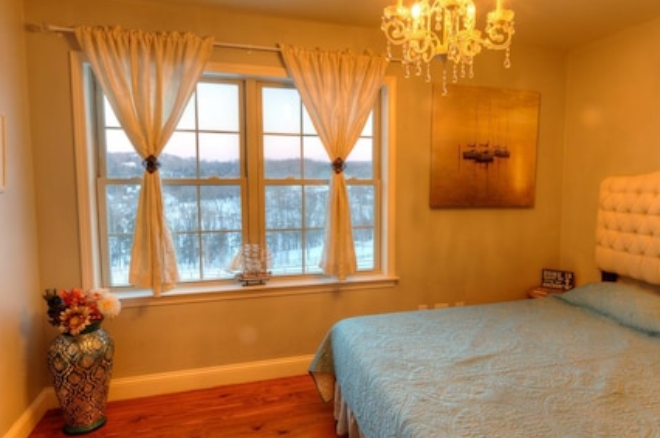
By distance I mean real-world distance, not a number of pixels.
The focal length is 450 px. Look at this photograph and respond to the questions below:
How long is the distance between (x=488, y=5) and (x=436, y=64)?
2.26ft

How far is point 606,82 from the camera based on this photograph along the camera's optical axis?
9.95ft

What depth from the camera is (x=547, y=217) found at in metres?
3.51

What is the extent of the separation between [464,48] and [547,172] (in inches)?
87.8

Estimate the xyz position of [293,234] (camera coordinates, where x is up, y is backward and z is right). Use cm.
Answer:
(-11, -326, -25)

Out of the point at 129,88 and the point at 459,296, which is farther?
the point at 459,296

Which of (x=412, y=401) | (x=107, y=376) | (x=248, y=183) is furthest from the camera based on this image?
(x=248, y=183)

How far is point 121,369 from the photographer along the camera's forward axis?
2979mm

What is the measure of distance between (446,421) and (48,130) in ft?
8.73

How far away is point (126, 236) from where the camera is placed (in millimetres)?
3056

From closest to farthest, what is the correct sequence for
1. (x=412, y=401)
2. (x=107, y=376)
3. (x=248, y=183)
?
(x=412, y=401) → (x=107, y=376) → (x=248, y=183)

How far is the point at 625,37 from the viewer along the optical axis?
112 inches

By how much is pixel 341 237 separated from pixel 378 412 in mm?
1497

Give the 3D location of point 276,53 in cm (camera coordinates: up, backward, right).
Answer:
(109, -299, -34)

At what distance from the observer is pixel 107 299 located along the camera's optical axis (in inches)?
104

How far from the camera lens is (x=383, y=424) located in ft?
5.52

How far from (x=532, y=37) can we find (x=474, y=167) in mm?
1028

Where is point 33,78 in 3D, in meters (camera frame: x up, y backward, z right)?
(0.80, -2.72, -1.66)

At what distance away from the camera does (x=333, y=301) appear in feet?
10.6

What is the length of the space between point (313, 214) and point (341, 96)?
85 centimetres

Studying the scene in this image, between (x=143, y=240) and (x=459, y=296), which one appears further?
(x=459, y=296)

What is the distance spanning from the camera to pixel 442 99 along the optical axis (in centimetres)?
321
